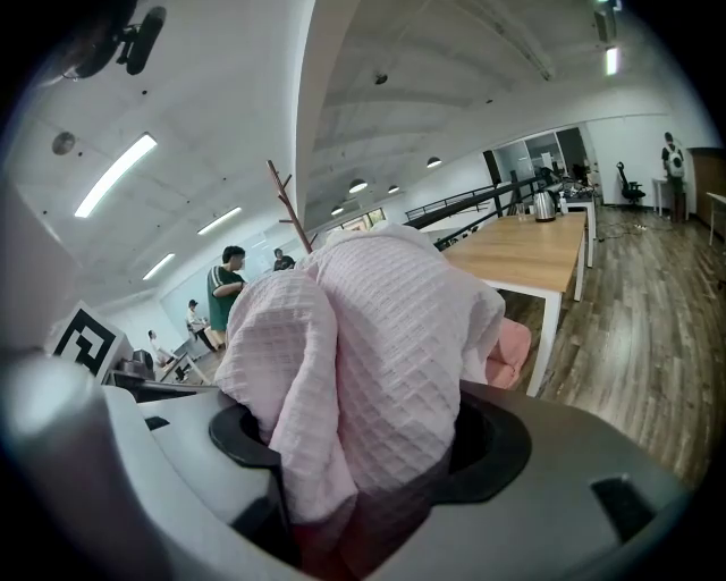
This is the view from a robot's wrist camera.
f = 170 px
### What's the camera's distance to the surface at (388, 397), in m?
0.064

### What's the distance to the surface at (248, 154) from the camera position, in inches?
83.9

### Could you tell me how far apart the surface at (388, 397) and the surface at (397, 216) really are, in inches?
289.8

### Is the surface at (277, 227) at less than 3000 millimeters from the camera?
no

